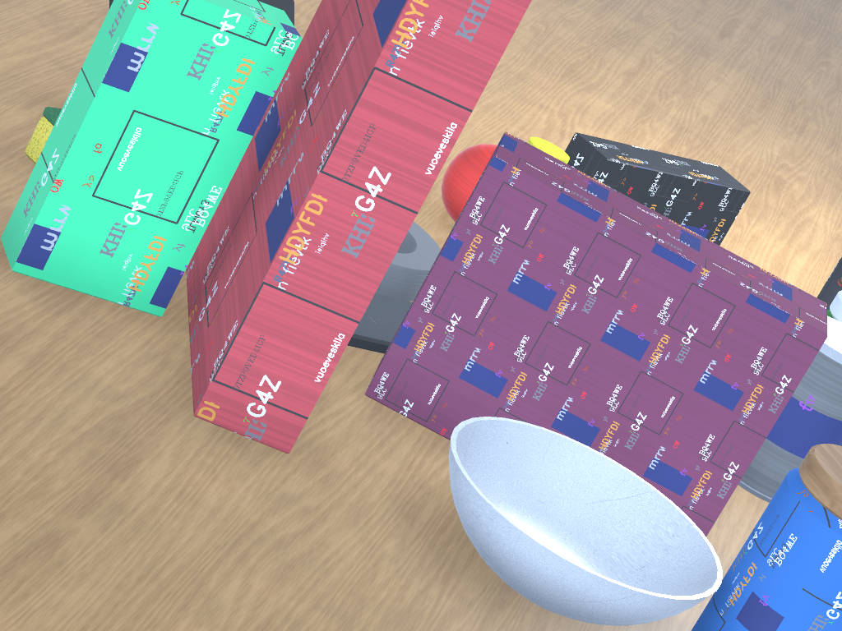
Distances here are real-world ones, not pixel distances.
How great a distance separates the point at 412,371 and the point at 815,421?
29.5 centimetres

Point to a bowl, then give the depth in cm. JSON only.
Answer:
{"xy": [575, 524], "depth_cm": 146.8}

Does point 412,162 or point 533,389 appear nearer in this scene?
point 412,162

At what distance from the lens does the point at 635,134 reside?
7.743ft

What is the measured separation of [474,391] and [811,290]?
2.405 ft

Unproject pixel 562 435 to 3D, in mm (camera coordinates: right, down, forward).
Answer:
(79, 67, 1476)

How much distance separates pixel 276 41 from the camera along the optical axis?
4.656 feet

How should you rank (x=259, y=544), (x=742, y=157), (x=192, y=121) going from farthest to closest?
(x=742, y=157) → (x=192, y=121) → (x=259, y=544)

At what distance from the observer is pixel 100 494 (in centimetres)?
126.0

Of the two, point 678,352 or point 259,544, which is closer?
point 259,544

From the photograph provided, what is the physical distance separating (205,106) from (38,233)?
11.5cm

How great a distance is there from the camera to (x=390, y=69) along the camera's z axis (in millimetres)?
1318

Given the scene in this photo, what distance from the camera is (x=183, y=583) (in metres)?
1.221

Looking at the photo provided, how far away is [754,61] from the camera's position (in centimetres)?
289.6

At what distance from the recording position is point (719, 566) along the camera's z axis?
141.7 centimetres

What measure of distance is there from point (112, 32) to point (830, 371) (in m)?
0.520

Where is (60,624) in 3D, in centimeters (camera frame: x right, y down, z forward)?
(-15.5, 13.3, 113.6)

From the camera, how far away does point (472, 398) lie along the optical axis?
4.973 feet
